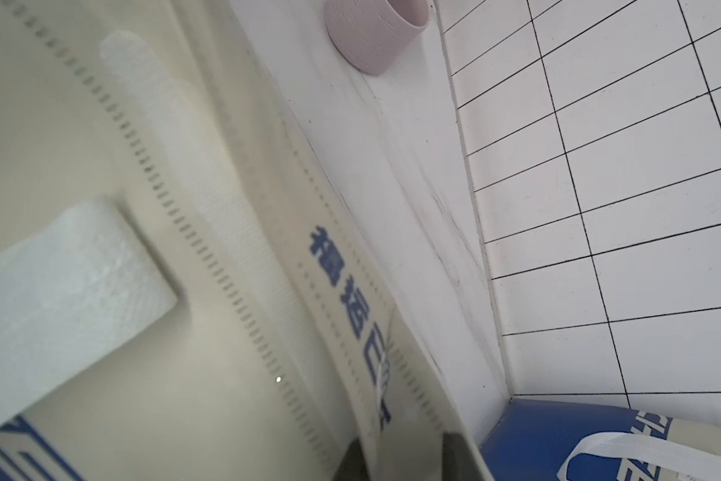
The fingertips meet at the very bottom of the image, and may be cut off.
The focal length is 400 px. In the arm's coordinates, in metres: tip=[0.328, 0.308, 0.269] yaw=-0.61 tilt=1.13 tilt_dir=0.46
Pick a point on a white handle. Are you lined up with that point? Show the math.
White handle: at (630, 446)
Where the gripper would land if it went straight down: (409, 458)
Offset right in the picture ≈ 0.367 m
Offset up in the picture ≈ 0.000 m
Picture right, in the arm's axes = (cos(yaw), sin(yaw)) = (cos(-0.61), sin(-0.61)) = (0.820, -0.573)
Picture up, in the arm's axes = (-sin(yaw), cos(yaw)) = (0.573, 0.820)
Move = offset right × picture right + offset up × picture up = 0.367 × (0.820, -0.573) + 0.000 × (0.573, 0.820) = (0.301, -0.210) m
New position = tip + move = (0.328, 0.308) + (0.301, -0.210) = (0.629, 0.098) m
Distance to move = √(0.301² + (-0.210)²) = 0.367 m
Lined up (within 0.02 m)? 0.367 ≥ 0.02, so no
